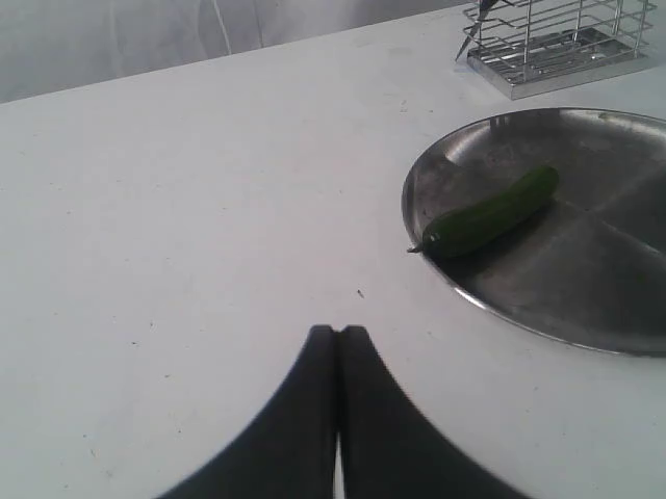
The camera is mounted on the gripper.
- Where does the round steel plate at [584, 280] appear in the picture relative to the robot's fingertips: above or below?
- In the picture, the round steel plate at [584, 280] is above the robot's fingertips.
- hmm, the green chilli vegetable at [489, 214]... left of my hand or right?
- Pretty sure it's right.
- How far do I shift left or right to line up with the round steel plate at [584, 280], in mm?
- That's 149mm right.
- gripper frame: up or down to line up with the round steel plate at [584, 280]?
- In the gripper frame, the vertical direction toward the round steel plate at [584, 280] is down.
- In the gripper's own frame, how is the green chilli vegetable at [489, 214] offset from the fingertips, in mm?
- Move the gripper 100mm right, 37mm down and 210mm forward.
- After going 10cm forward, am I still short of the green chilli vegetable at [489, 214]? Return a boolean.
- True
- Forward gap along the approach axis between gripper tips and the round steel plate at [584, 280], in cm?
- Something like 17.6cm.
